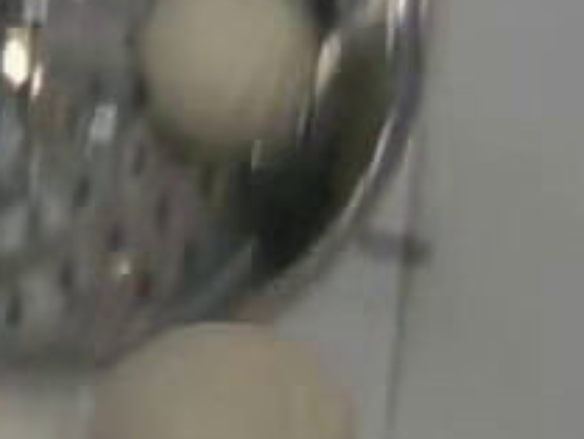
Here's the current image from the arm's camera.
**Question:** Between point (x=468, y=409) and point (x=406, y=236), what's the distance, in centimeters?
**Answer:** About 12.1 centimeters.

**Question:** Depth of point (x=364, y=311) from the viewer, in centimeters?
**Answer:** About 59.6 centimeters.

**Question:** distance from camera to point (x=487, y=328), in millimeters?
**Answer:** About 637 millimeters.

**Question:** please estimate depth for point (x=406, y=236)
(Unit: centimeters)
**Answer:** About 62.0 centimeters.

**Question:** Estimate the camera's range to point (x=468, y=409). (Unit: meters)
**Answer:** About 0.615 meters.

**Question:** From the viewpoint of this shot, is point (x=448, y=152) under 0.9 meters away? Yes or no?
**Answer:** Yes.

